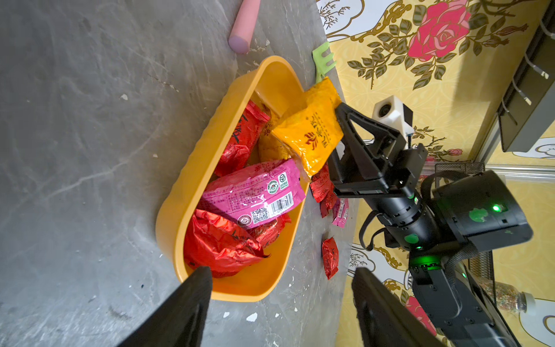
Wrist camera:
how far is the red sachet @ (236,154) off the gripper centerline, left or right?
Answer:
My estimate is 4.6 centimeters left.
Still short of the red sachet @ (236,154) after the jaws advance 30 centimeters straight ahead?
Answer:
nope
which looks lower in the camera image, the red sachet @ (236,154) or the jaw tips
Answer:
The jaw tips are lower in the camera image.
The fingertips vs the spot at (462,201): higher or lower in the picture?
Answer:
The fingertips are lower in the picture.
